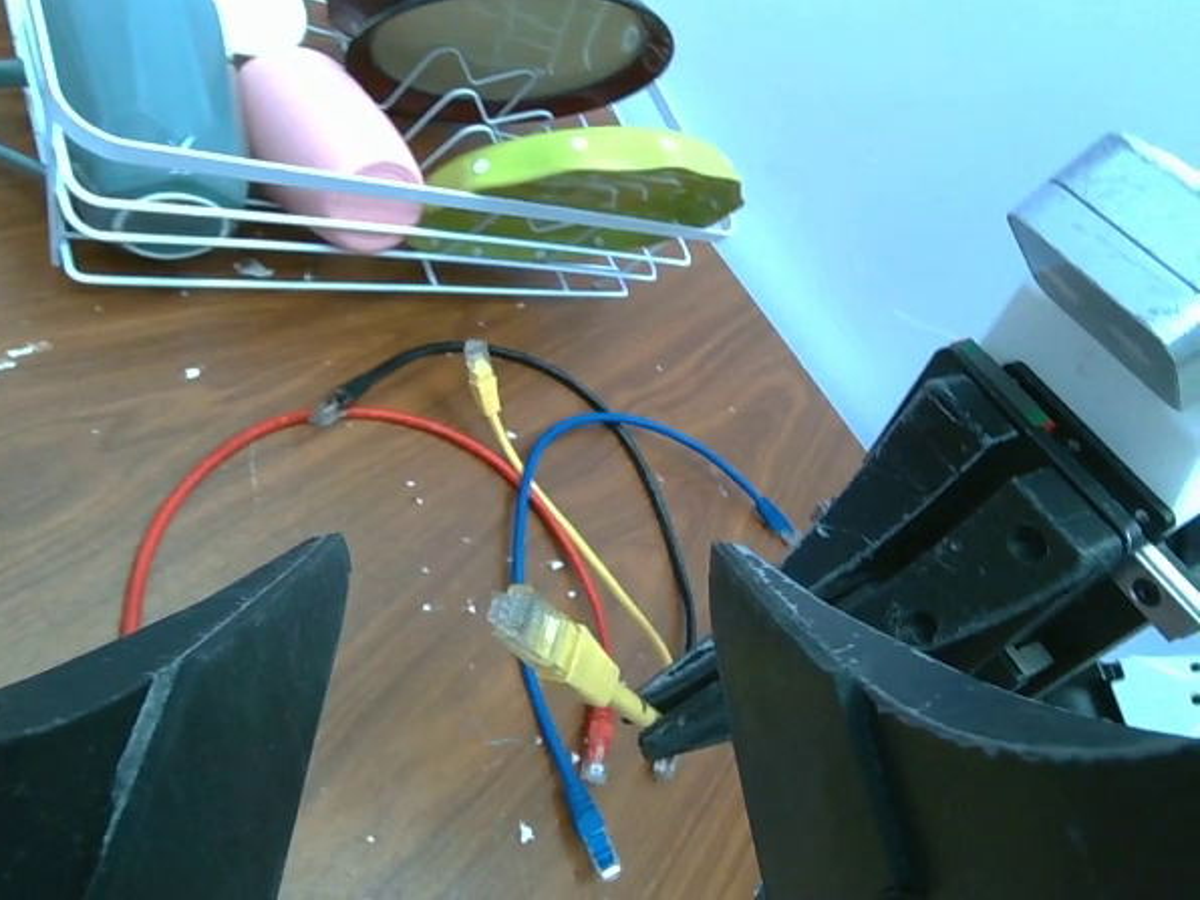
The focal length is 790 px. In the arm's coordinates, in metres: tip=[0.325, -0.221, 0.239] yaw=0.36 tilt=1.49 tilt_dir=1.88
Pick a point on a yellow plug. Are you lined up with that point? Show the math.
Yellow plug: at (558, 647)
Spot straight below the gripper: (215, 778)
Gap right in the image ≈ 0.022 m
Gap up in the image ≈ -0.007 m (measured in the arm's xy plane; from this camera angle, the point appears above the landing spot)
Image right, in the arm's axes = (cos(yaw), sin(yaw)) = (cos(0.36), sin(0.36)) = (0.936, 0.352)
Image up, in the arm's axes = (-sin(yaw), cos(yaw)) = (-0.352, 0.936)
Move = gap right × image right + gap up × image up = 0.022 × (0.936, 0.352) + (-0.007) × (-0.352, 0.936) = (0.023, 0.001) m
New position = tip + move = (0.325, -0.221) + (0.023, 0.001) = (0.348, -0.220) m
Length of the move = √(0.023² + 0.001²) = 0.023 m
Lined up (within 0.02 m)? 0.023 ≥ 0.02, so no
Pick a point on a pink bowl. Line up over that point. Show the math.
Pink bowl: at (311, 115)
Spot straight below the gripper: (215, 778)
Gap right in the image ≈ -0.050 m (measured in the arm's xy plane; from this camera angle, the point appears right of the landing spot)
Gap up in the image ≈ 0.274 m
Image right, in the arm's axes = (cos(yaw), sin(yaw)) = (cos(0.36), sin(0.36)) = (0.936, 0.352)
Image up, in the arm's axes = (-sin(yaw), cos(yaw)) = (-0.352, 0.936)
Move = gap right × image right + gap up × image up = -0.050 × (0.936, 0.352) + 0.274 × (-0.352, 0.936) = (-0.143, 0.239) m
New position = tip + move = (0.325, -0.221) + (-0.143, 0.239) = (0.182, 0.018) m
Length of the move = √((-0.143)² + 0.239²) = 0.279 m
Already lined up (within 0.02 m)? 0.279 ≥ 0.02, so no
